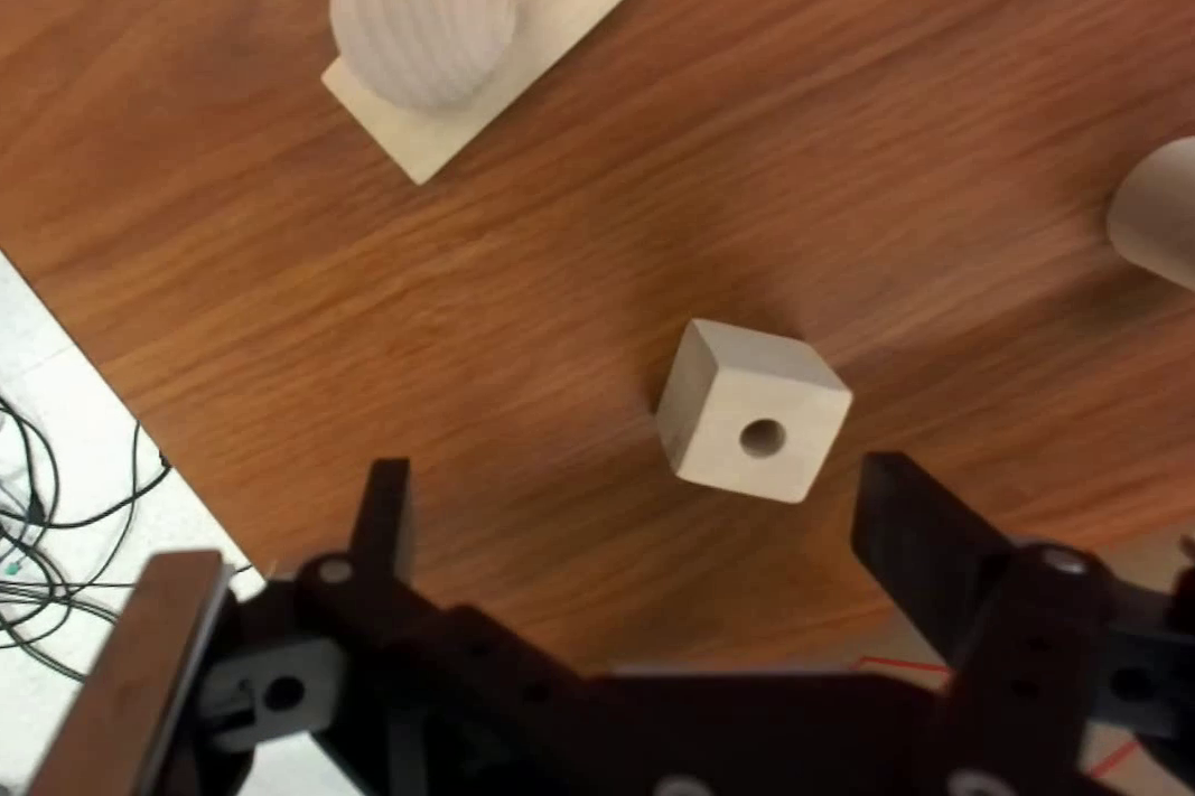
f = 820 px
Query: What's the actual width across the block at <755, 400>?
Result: 4.1 centimetres.
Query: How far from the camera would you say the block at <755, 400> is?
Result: 17.6 centimetres.
